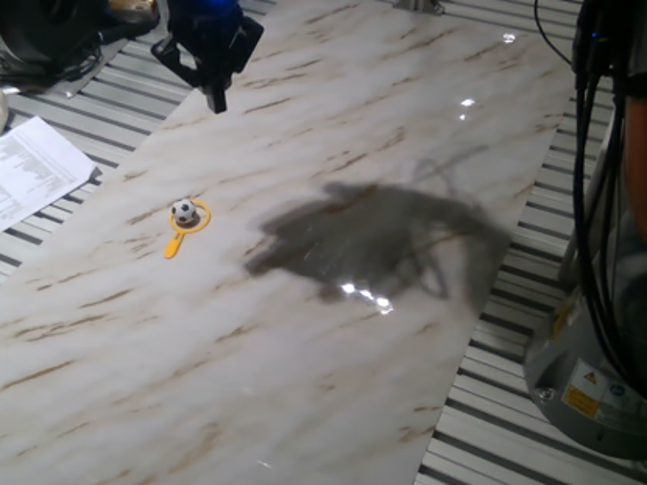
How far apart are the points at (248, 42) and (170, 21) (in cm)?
9.2
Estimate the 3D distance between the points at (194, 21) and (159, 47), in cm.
4.6
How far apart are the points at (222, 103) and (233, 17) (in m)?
0.10
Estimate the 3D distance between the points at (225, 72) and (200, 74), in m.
0.03
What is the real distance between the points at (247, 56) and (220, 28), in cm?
5.4
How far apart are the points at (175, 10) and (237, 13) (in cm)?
7.3
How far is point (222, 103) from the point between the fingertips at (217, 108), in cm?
1.3
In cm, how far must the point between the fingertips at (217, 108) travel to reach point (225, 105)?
1.4
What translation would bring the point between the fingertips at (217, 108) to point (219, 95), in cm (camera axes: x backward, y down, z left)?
1.1, -1.2, -0.3
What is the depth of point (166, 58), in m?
0.75
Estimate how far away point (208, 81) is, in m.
0.80
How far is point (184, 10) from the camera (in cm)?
72.1
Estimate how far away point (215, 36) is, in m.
0.77
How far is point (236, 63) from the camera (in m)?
0.80
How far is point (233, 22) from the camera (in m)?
0.77
